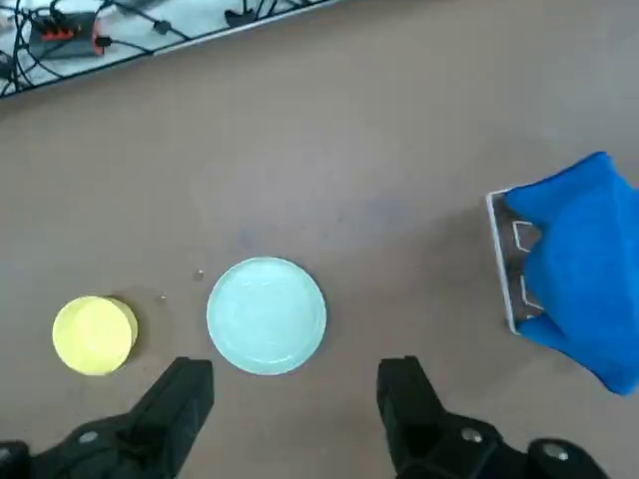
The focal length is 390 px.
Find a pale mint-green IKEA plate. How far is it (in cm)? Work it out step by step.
Pixel: (267, 315)
Edge pixels: (206, 315), (326, 315)
Span in pixels = 326 - 206 = 120 px
True span ~ 18.7 cm
Depth = focal length * true span / span in pixels = 390 * 18.7 / 120 = 60.8 cm
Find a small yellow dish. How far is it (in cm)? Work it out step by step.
Pixel: (95, 334)
Edge pixels: (52, 335), (138, 335)
Span in pixels = 138 - 52 = 86 px
True span ~ 12.3 cm
Depth = focal length * true span / span in pixels = 390 * 12.3 / 86 = 55.8 cm
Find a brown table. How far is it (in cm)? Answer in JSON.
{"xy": [329, 131], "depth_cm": 59.2}
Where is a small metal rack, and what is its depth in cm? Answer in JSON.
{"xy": [501, 263], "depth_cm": 60.4}
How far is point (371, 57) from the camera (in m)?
0.584
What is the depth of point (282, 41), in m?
0.583
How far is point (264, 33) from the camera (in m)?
0.582
